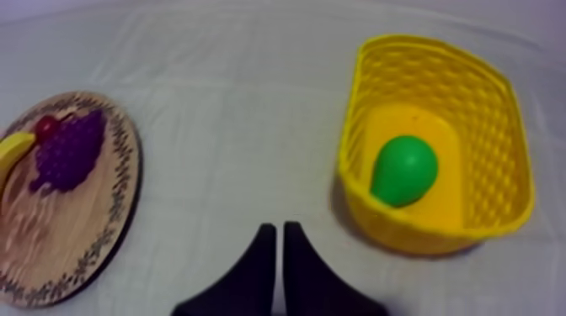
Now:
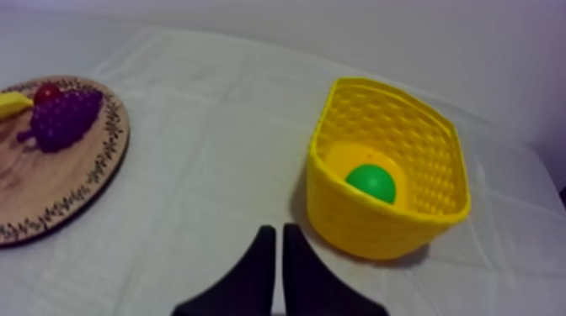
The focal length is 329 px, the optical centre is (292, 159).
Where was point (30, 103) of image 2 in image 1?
[35, 140]
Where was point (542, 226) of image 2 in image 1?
out of view
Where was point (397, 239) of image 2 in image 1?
[449, 246]
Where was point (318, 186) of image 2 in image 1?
[355, 204]
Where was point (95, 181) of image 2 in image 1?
[117, 218]
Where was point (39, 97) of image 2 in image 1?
[39, 134]
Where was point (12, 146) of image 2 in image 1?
[30, 191]
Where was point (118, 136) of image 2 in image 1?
[129, 157]
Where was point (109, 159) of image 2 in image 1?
[125, 188]
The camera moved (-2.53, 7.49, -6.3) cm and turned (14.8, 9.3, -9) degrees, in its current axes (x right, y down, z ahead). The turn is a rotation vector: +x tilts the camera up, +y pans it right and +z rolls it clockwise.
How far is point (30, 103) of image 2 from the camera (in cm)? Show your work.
In image 1: (35, 140)
Lens distortion: too large to triangulate
Depth by eye ≈ 35.3 cm
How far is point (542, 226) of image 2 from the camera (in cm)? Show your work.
In image 1: out of view, so can't triangulate
Depth by eye ≈ 47.4 cm
